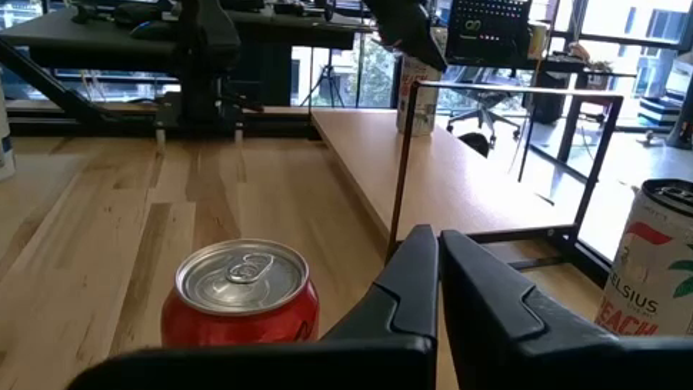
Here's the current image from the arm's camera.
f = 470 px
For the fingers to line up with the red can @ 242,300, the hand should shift 7.4 cm left.
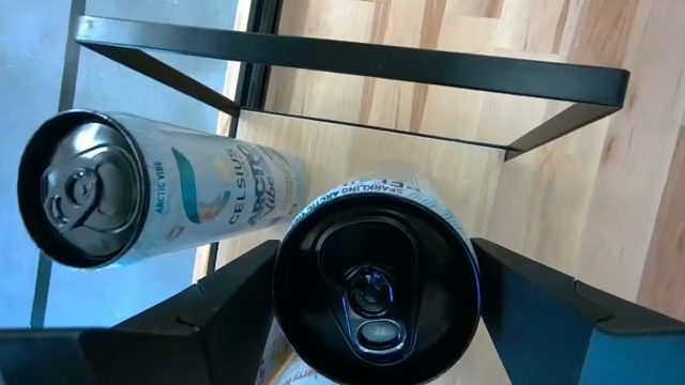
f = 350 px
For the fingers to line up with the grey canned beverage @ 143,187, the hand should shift 7.3 cm left.
